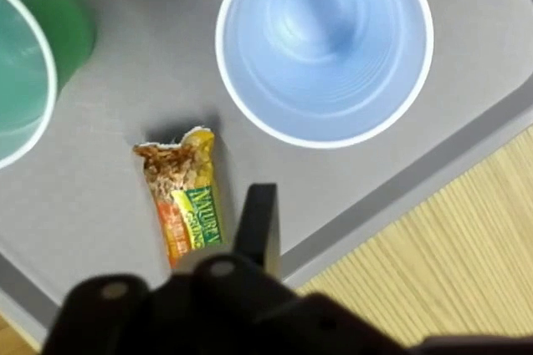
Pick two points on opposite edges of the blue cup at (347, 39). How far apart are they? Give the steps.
Physical size ≈ 9.2 cm
Endpoints: (216, 39), (431, 39)
Size in pixels = 431 − 216 = 215 px
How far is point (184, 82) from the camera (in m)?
0.380
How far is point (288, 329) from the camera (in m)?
0.090
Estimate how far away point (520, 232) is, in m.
0.436
